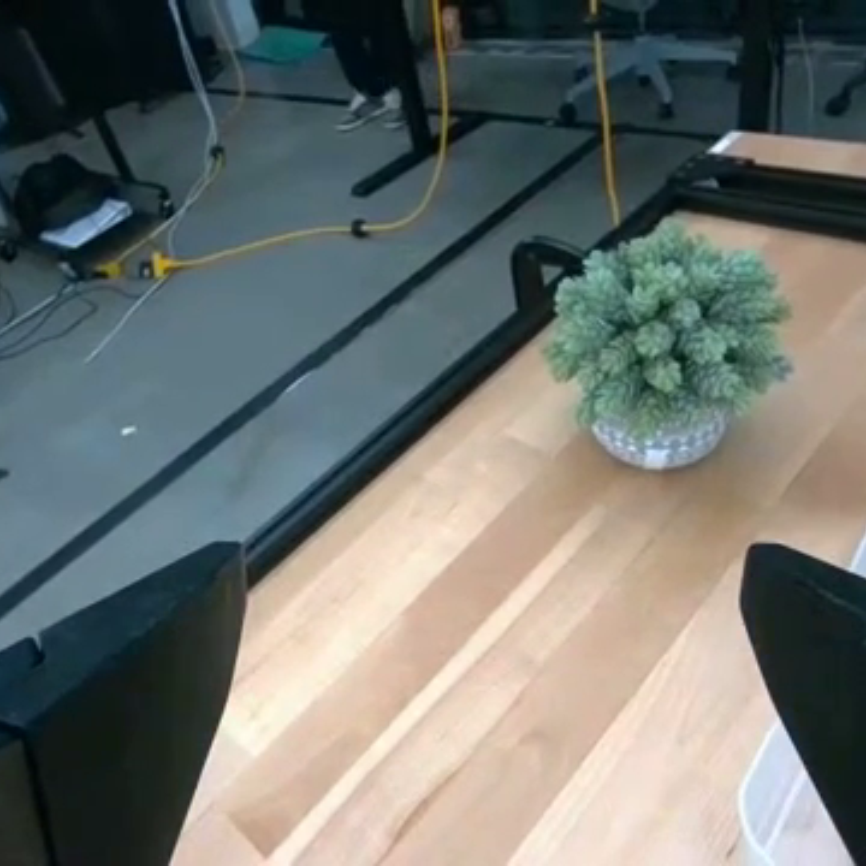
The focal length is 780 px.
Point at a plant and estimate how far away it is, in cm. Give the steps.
Pixel: (669, 309)
Endpoints: (561, 379), (775, 286)
Span in pixels = sqrt((775 - 561)**2 + (379 - 286)**2) = 233 px
Actual span ~ 13.8 cm
Distance from the camera = focal length * actual span / span in pixels = 780 * 13.8 / 233 = 46.2 cm
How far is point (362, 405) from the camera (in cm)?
216.6
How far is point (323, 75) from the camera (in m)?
4.684
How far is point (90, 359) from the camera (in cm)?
274.2
